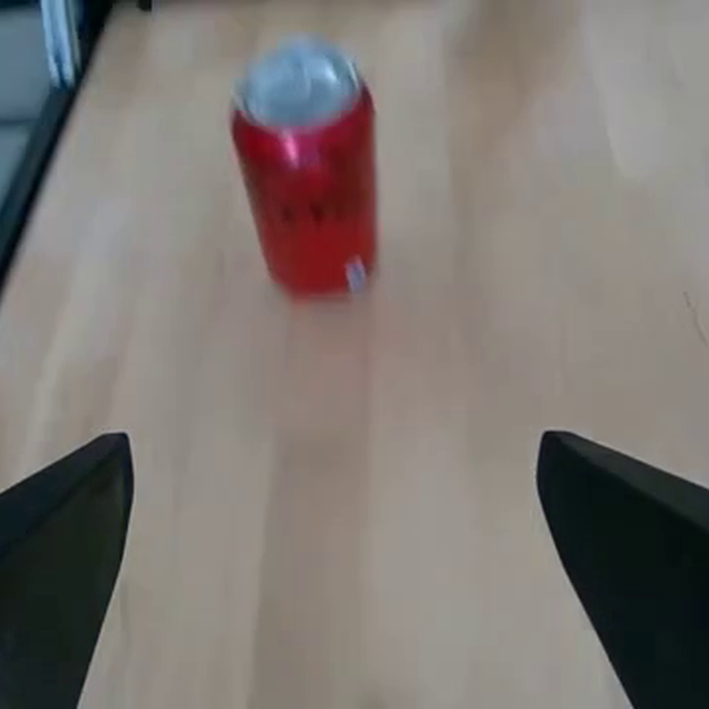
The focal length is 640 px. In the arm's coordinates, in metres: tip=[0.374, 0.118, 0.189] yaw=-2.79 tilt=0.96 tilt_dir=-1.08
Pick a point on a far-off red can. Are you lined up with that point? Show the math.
Far-off red can: at (302, 101)
Going straight down, the gripper lands at: (389, 648)
Error right in the picture ≈ -0.012 m
Error up in the picture ≈ 0.193 m
Picture right, in the arm's axes = (cos(yaw), sin(yaw)) = (cos(-2.79), sin(-2.79)) = (-0.939, -0.344)
Picture up, in the arm's axes = (-sin(yaw), cos(yaw)) = (0.344, -0.939)
Move = error right * picture right + error up * picture up = -0.012 * (-0.939, -0.344) + 0.193 * (0.344, -0.939) = (0.078, -0.177) m
Goal = tip + move = (0.374, 0.118) + (0.078, -0.177) = (0.452, -0.059) m
Distance to move = sqrt(0.078^2 + (-0.177)^2) = 0.193 m
Lined up (within 0.02 m)? 0.193 >= 0.02, so no
